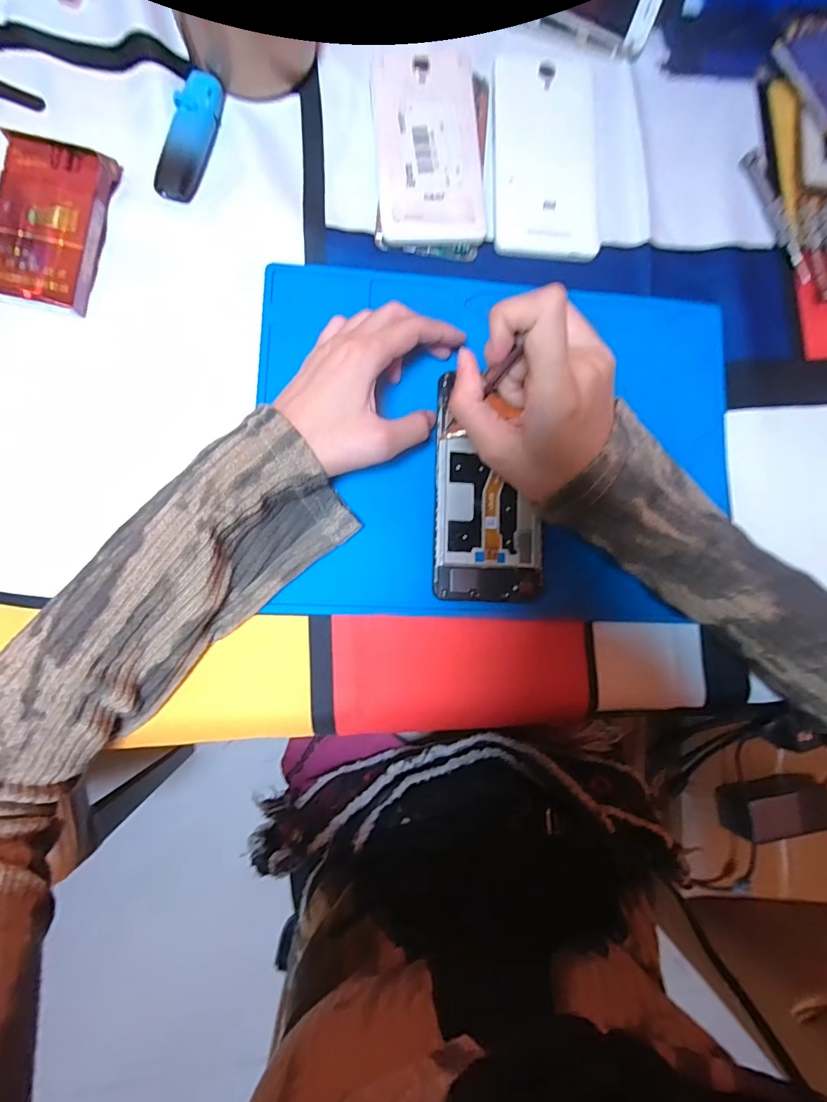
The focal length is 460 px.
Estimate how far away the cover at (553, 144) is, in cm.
32.6
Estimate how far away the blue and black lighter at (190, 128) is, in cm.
29.7
